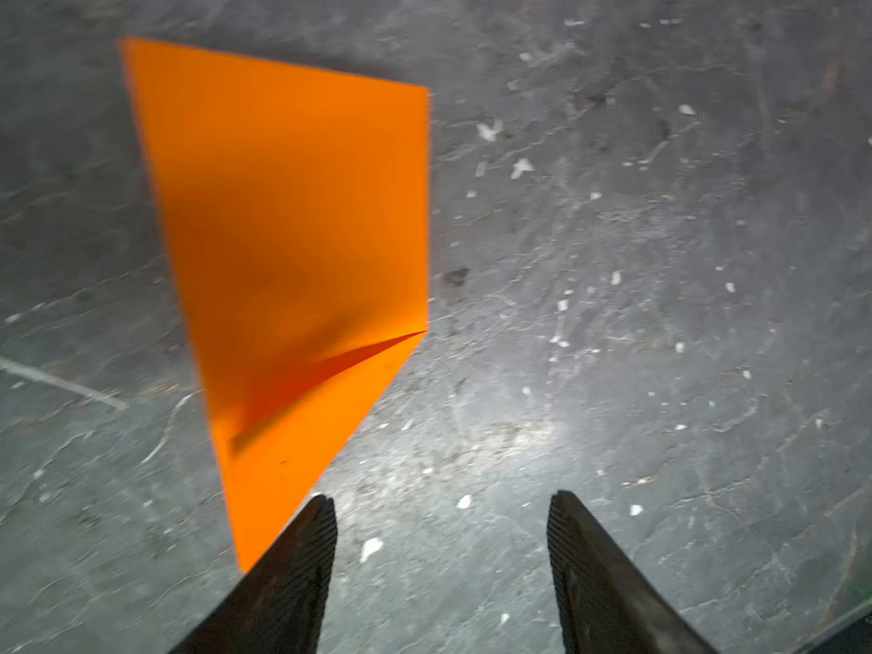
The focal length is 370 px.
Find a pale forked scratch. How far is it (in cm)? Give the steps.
Location: (165, 434)
Opposite edges: (147, 461), (188, 394)
Size in the image = √((188 - 147)² + (461 - 394)²) = 79 px
True size ≈ 3.2 cm
Depth = focal length · true size / size in the image = 370 · 3.2 / 79 = 15.0 cm
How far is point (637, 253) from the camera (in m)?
0.212
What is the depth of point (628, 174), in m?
0.207
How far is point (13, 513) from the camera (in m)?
0.148
